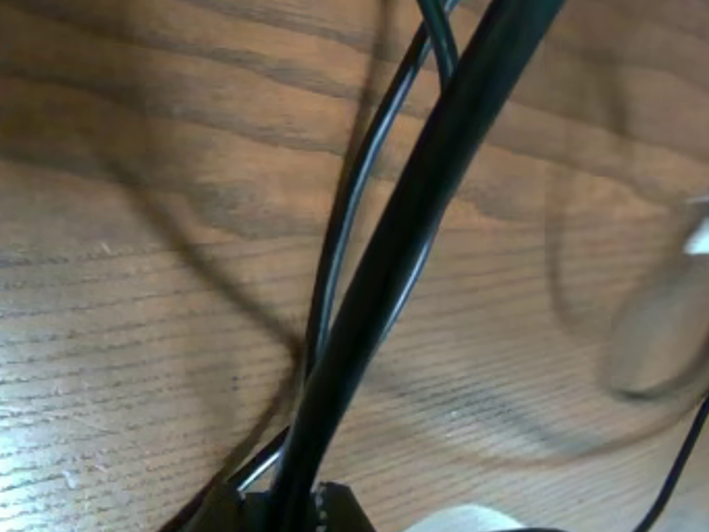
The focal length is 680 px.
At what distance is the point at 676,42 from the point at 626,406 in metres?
0.153

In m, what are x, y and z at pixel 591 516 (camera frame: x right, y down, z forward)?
(0.109, 0.117, 0.322)

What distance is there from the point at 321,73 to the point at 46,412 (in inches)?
3.78

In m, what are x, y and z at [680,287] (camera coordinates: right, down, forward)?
(0.141, 0.010, 0.311)

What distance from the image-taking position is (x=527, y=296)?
236mm

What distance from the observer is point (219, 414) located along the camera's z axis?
0.164 m

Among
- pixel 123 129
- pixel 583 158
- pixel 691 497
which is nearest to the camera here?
pixel 123 129

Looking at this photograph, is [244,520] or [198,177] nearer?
[244,520]

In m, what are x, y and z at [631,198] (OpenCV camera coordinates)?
(0.101, -0.025, 0.261)

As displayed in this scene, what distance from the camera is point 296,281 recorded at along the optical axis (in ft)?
0.552

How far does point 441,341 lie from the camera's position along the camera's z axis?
213 millimetres

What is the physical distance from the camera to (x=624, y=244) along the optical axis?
0.881 ft

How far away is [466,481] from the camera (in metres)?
0.245

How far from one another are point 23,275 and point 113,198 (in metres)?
0.023

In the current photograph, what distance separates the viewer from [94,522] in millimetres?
149

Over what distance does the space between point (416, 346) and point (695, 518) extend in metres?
0.304

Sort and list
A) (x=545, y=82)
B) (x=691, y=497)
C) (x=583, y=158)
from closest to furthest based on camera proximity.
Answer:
(x=545, y=82) < (x=583, y=158) < (x=691, y=497)

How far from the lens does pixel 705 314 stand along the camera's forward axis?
33.7 centimetres

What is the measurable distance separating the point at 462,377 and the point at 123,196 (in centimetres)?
13.4

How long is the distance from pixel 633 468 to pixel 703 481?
100 millimetres

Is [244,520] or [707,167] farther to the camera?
[707,167]

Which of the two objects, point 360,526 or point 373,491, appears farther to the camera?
point 373,491

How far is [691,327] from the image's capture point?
33.1 cm
